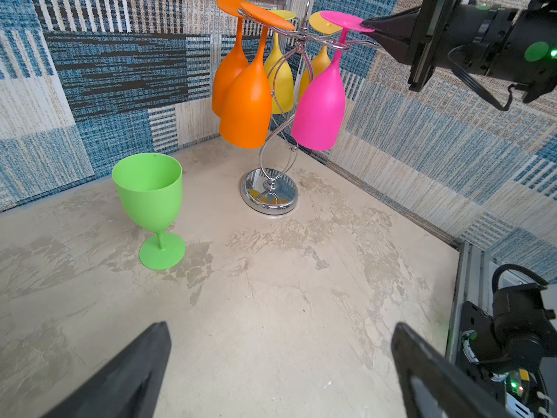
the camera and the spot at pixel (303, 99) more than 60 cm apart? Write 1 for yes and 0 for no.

0

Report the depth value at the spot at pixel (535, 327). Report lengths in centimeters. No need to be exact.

31 cm

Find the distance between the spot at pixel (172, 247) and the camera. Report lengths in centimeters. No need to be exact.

43 cm

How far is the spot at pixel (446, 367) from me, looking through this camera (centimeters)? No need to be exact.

7 cm

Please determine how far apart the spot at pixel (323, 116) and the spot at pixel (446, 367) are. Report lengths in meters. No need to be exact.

0.35 m

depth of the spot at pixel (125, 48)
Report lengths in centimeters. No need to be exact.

45 cm

